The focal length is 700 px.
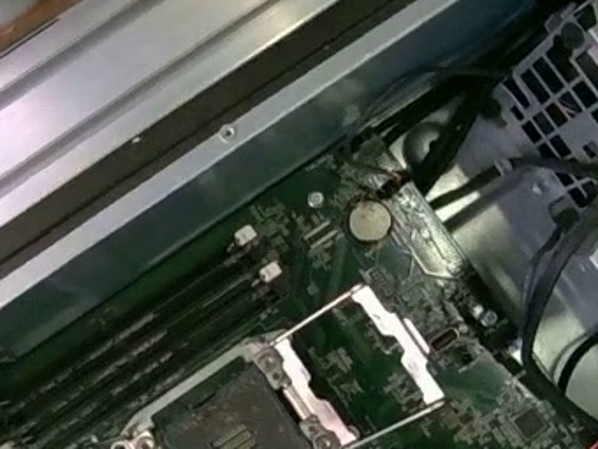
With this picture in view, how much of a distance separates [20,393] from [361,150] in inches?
7.98

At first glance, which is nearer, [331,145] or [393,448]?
[393,448]

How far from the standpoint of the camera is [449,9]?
0.210m

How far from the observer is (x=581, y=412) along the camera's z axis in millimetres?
333

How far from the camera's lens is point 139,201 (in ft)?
0.618

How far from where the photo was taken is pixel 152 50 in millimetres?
376

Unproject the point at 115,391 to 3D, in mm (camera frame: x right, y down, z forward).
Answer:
(-87, 79, 319)

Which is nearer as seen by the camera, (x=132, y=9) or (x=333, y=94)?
(x=333, y=94)

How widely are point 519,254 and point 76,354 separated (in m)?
0.226

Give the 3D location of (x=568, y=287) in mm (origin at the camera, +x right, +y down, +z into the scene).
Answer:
(135, 33, 367)

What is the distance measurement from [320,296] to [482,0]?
0.472 ft

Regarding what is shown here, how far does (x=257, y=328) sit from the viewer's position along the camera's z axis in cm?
33.2

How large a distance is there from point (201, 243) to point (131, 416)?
8.9 centimetres

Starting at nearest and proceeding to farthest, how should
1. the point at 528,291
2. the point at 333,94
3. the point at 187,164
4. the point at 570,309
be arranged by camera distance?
the point at 187,164
the point at 333,94
the point at 528,291
the point at 570,309

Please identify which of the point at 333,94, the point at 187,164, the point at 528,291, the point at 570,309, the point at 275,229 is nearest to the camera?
the point at 187,164

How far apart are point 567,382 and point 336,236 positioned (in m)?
0.131

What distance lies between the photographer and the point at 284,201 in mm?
345

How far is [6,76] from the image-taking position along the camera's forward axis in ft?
1.200

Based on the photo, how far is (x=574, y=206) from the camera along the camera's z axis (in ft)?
1.205

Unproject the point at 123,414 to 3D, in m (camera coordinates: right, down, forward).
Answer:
(-0.083, 0.090, 0.319)

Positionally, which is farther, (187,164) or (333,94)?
(333,94)

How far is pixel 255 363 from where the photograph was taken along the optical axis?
0.325 m

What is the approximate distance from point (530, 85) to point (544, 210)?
6.7cm
